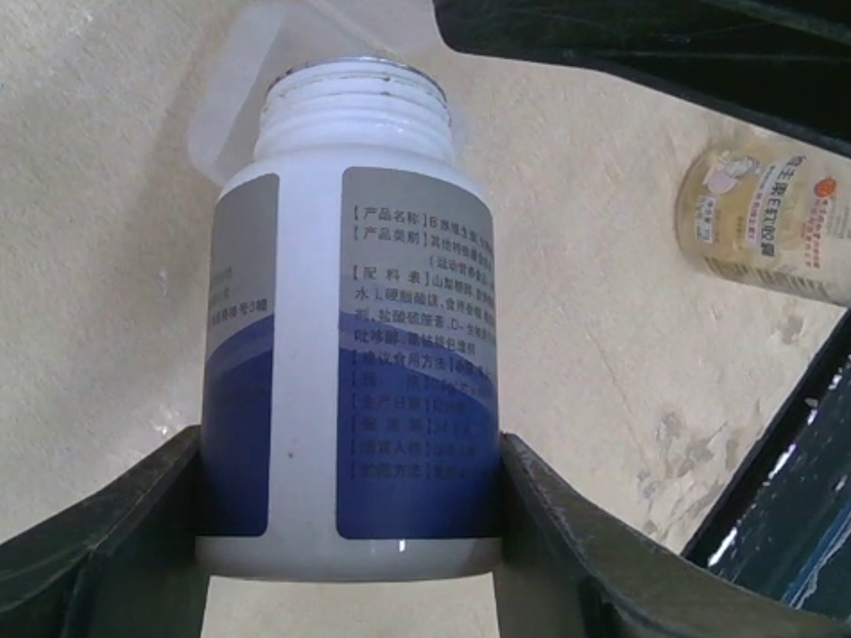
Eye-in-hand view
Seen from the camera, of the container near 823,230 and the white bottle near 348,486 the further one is the container.
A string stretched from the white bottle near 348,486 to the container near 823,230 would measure 18.4 centimetres.
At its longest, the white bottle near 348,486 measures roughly 8.3 centimetres.
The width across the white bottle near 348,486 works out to 4.6 centimetres.
